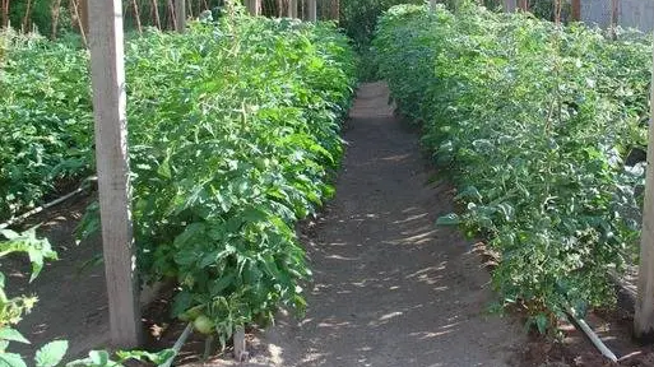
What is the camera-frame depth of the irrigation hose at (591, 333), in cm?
414.1
